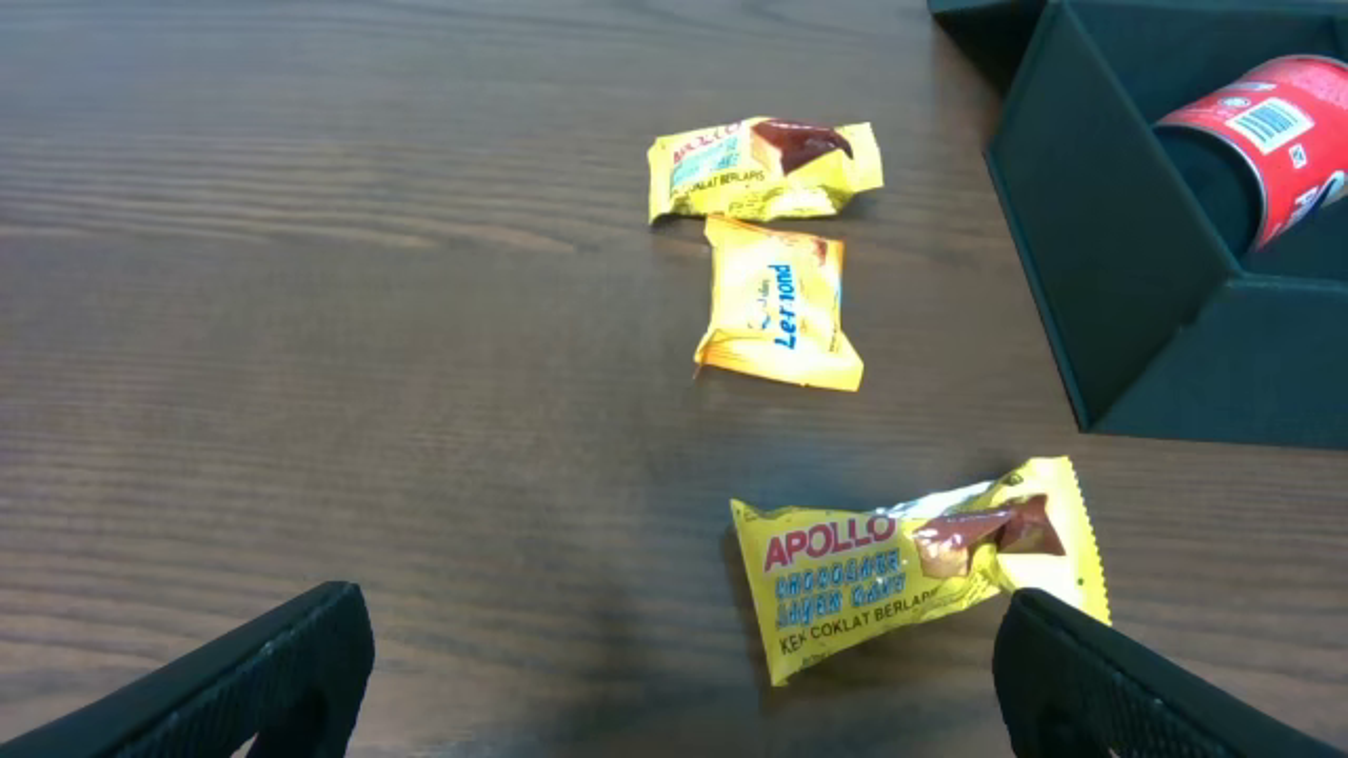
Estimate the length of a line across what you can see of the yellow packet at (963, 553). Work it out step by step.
Real span ≈ 9.7 cm
Opposite edges: (752, 594), (1089, 529)
Span in the image = sqrt((1089 - 752)^2 + (594 - 529)^2) = 343 px
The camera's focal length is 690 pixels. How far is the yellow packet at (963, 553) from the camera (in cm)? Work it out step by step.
Depth = focal length * real span / span in the image = 690 * 9.7 / 343 = 19.5 cm
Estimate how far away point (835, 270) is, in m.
0.267
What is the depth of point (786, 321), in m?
0.257
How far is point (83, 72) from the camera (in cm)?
39.4
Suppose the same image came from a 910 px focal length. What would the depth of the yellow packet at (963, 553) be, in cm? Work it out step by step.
Depth = focal length * real span / span in the image = 910 * 9.7 / 343 = 25.7 cm
